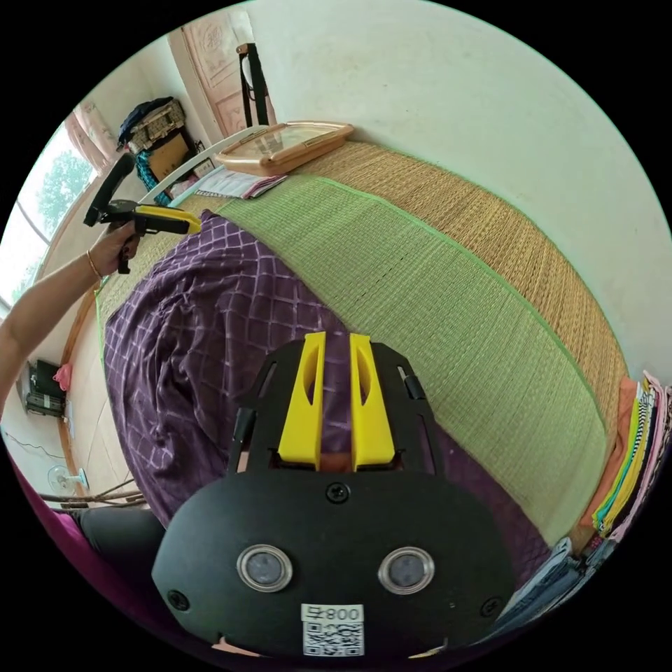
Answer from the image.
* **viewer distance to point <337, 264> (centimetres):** 26.9
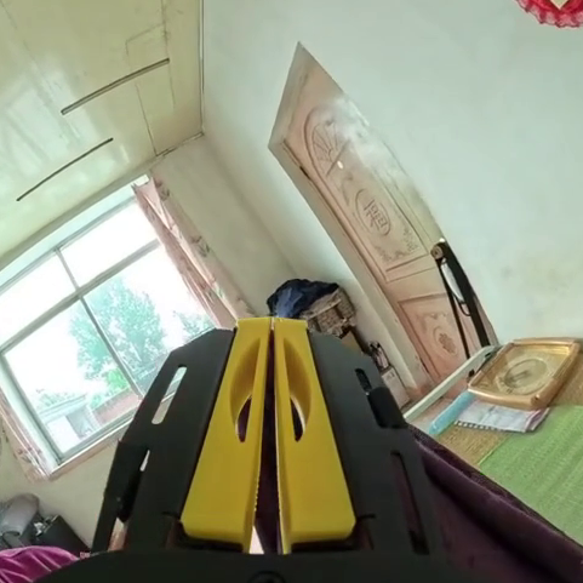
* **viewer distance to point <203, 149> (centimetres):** 354.3
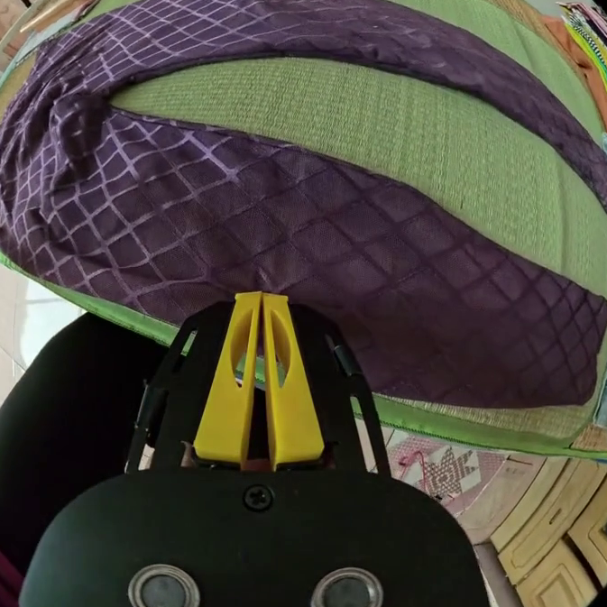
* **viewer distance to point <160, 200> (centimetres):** 17.8
